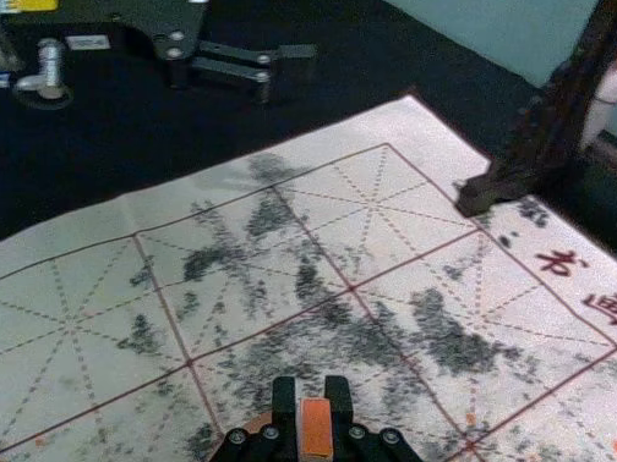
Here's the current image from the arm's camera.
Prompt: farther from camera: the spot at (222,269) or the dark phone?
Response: dark phone not visible

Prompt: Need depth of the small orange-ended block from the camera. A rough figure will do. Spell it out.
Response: fourteen centimetres

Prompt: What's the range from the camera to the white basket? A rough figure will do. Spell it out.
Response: no white basket in view

